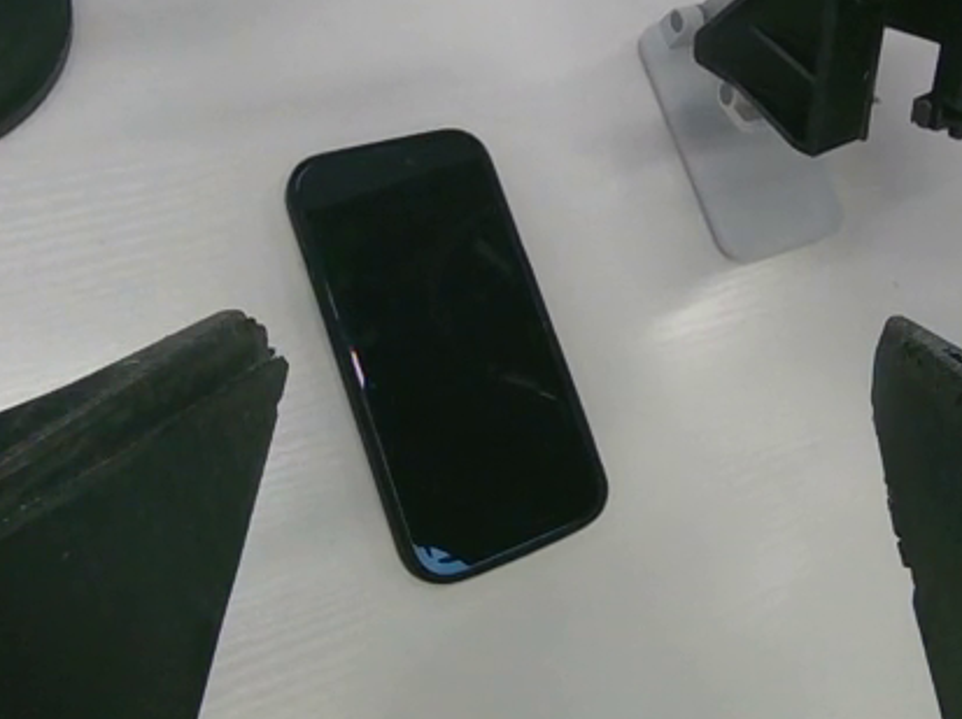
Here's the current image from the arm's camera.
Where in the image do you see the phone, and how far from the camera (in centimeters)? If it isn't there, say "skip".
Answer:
(446, 350), 35 cm
